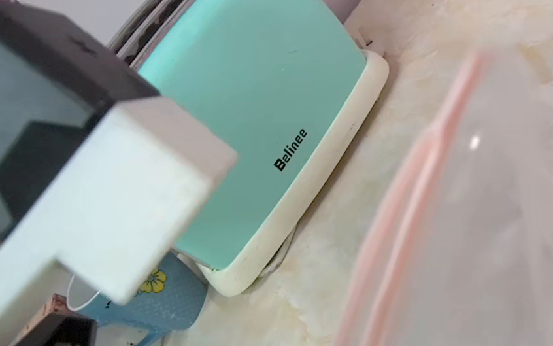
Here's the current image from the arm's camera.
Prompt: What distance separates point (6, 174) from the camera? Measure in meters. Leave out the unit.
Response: 0.080

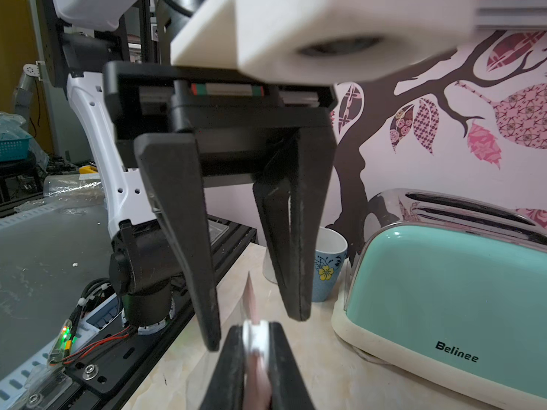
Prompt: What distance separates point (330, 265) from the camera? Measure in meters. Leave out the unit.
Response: 0.394

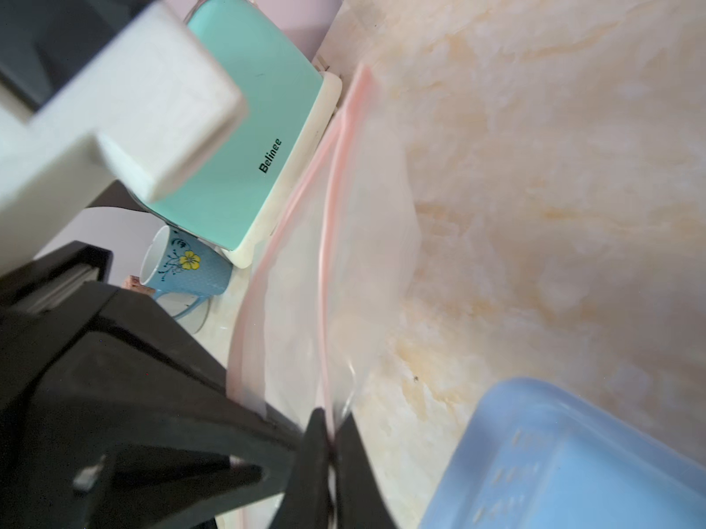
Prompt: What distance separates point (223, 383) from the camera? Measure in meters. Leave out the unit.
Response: 0.097

